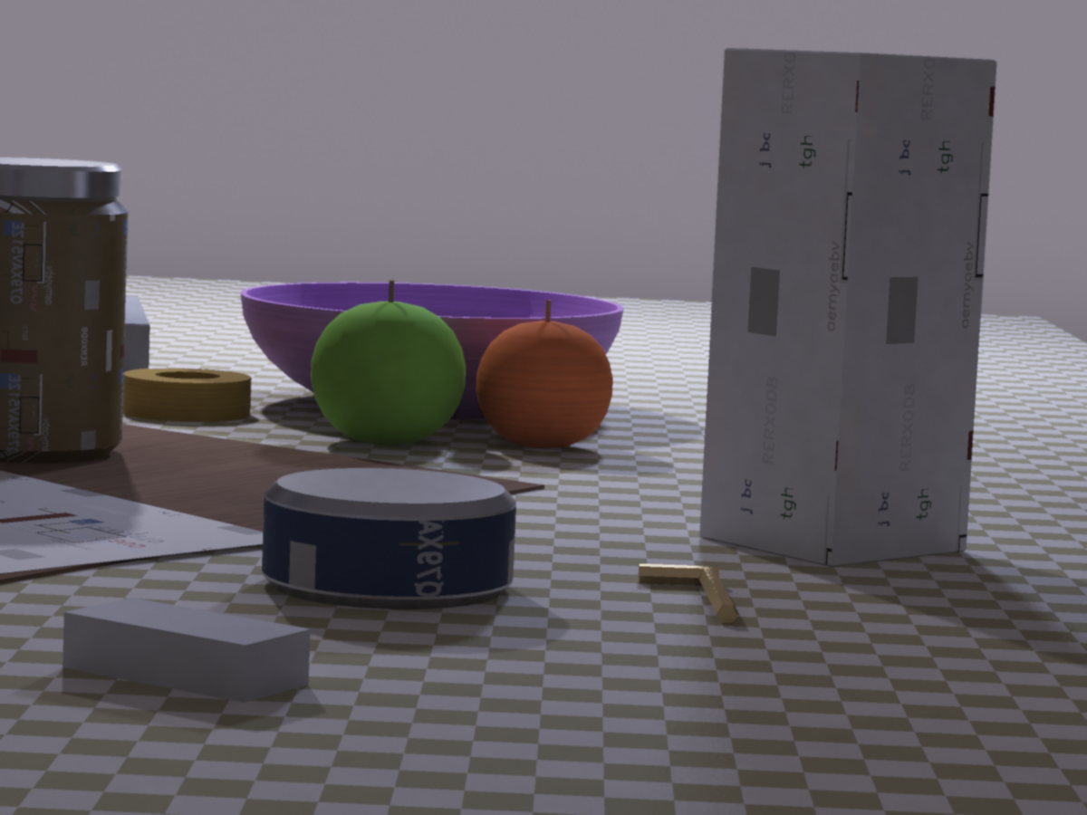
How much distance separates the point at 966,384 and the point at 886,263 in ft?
0.219

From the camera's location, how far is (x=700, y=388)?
1604 millimetres

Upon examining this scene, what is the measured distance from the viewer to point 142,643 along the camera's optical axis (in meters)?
0.799

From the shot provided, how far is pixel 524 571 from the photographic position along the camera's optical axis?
1.001 metres

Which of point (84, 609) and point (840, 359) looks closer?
point (84, 609)

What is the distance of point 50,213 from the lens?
1178 millimetres

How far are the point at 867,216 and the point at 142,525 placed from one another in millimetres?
290

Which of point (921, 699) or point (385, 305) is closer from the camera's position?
point (921, 699)

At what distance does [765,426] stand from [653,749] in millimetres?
326

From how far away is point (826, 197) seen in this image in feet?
3.382

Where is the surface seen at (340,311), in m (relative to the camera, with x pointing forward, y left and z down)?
(1.361, 0.098, -0.046)

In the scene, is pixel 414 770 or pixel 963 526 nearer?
pixel 414 770

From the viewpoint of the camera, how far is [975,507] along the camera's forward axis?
3.936 feet

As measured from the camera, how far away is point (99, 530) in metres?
1.036

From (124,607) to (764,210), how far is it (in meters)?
0.335

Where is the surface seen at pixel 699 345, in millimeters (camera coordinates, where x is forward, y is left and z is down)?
(1851, -102, -41)

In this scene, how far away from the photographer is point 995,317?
2.176m
